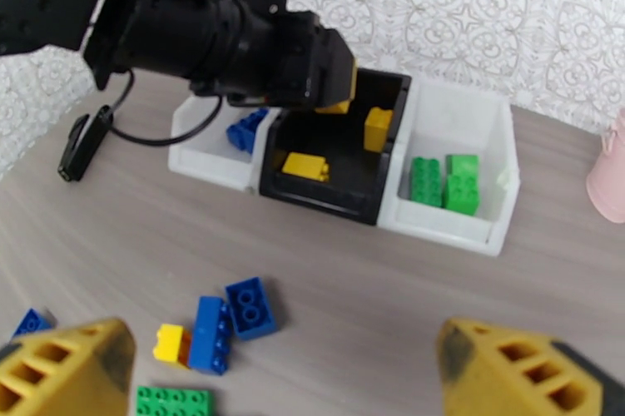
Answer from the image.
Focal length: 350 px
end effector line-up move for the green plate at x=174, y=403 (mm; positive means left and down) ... +92, +175
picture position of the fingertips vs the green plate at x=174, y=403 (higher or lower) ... higher
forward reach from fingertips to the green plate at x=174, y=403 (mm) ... 49
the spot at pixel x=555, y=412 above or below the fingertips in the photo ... below
